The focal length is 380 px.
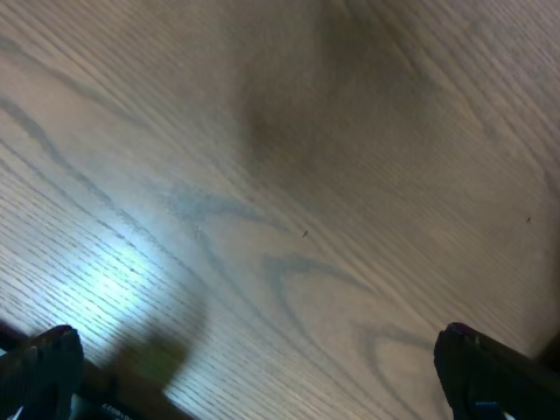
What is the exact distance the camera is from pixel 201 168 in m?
0.319

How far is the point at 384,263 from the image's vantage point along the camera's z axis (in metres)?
0.356

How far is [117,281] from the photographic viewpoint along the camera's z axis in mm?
314

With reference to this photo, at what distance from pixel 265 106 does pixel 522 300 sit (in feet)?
1.035

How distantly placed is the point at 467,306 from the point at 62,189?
15.12 inches

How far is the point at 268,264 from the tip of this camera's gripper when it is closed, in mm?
242

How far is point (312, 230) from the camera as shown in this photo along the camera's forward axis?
341mm

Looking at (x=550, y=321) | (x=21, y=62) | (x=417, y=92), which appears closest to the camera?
(x=21, y=62)

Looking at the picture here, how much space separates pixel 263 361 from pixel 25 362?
0.295 meters

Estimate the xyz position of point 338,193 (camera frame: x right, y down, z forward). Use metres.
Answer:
(0.052, -0.015, 0.343)

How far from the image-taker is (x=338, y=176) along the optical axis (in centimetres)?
34.2

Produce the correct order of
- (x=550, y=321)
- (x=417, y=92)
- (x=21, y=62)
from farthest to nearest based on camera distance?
1. (x=550, y=321)
2. (x=417, y=92)
3. (x=21, y=62)

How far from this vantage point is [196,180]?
1.048ft

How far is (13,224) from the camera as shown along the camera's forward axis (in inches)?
11.66

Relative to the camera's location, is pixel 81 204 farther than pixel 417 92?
No

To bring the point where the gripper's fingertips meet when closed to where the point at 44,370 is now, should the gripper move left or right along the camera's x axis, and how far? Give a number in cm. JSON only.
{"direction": "left", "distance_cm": 4.4}

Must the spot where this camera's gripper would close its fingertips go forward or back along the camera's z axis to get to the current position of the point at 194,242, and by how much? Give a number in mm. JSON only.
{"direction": "forward", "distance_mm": 228}

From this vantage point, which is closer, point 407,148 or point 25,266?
point 25,266

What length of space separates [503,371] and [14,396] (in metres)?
0.093

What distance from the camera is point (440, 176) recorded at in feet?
1.179

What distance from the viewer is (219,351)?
33.5 centimetres

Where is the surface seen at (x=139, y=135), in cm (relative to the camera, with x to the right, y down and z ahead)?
(-11.7, -6.1, 30.8)

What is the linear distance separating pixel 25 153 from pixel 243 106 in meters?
0.182

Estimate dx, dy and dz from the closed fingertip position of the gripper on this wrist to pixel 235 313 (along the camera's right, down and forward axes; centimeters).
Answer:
(-3.4, 5.8, 24.0)

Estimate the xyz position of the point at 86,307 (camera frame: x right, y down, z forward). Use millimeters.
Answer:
(-164, 83, 312)

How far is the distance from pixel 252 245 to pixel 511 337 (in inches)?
10.96

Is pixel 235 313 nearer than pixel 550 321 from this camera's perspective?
Yes
